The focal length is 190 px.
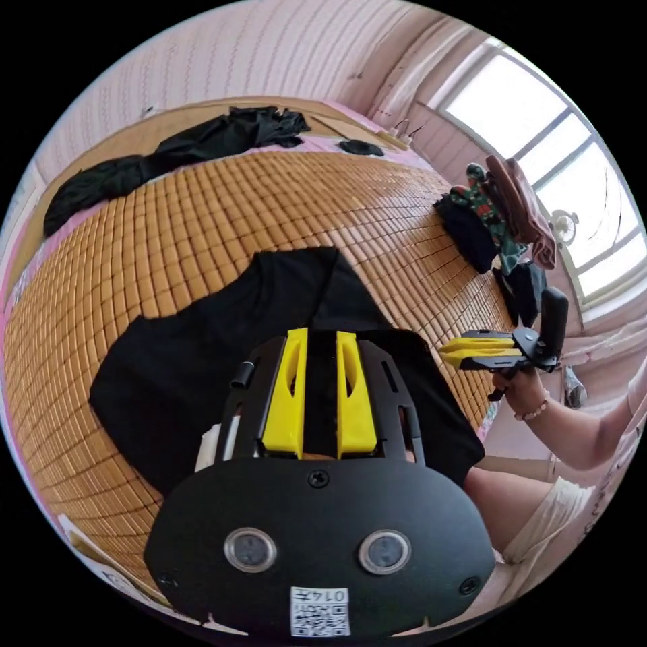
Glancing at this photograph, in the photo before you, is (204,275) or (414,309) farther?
(414,309)

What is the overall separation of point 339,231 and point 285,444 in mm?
383

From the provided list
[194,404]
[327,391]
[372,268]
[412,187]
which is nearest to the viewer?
[194,404]

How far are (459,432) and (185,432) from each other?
0.465m

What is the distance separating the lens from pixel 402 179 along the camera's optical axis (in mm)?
575

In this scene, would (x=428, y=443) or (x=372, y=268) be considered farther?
(x=372, y=268)

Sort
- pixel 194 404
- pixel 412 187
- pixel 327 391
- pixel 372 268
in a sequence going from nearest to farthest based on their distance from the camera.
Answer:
1. pixel 194 404
2. pixel 327 391
3. pixel 372 268
4. pixel 412 187

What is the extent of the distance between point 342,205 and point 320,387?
0.396m

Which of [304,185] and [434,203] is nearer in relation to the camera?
[304,185]

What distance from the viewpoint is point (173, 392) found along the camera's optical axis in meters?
0.181

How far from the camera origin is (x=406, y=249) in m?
0.412

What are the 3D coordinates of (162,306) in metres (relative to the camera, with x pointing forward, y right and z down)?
(0.208, -0.231, -0.033)

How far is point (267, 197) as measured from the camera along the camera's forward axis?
12.76 inches

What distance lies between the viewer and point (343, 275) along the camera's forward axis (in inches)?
12.60

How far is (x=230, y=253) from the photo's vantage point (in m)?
0.266

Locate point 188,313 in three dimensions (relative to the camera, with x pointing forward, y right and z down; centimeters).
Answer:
(21.8, -18.7, -2.2)

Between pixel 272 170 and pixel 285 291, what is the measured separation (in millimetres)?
351

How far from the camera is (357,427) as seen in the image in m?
0.066

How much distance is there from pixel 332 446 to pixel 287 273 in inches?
10.33

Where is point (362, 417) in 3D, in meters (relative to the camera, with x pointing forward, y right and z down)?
(0.069, 0.014, 0.035)

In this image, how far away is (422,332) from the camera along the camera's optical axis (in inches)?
13.91

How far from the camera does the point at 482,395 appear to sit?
1.223 ft

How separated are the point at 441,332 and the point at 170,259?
1.752ft
